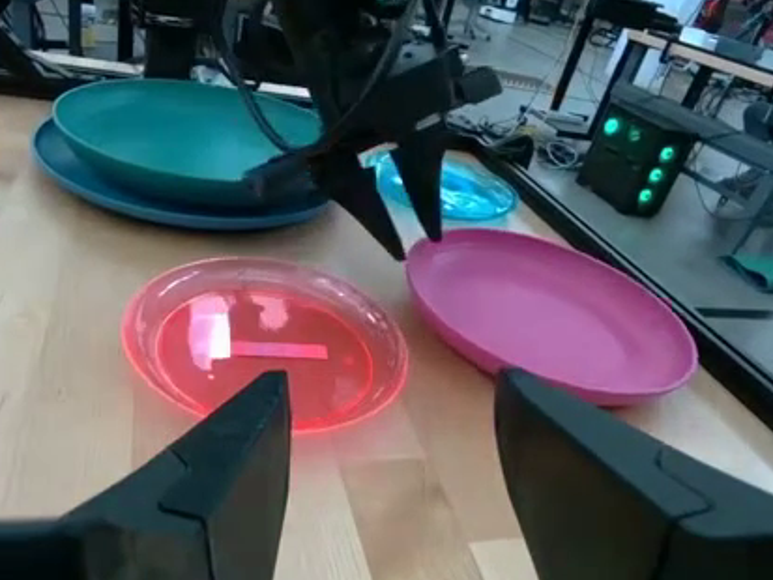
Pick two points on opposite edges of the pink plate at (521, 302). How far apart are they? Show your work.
Real span ≈ 18.9 cm
Edge pixels: (409, 274), (698, 360)
Apparent span = sqrt((698 - 409)^2 + (360 - 274)^2) = 302 px
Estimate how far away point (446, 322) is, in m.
0.370
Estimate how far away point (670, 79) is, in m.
3.891
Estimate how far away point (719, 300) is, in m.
3.009
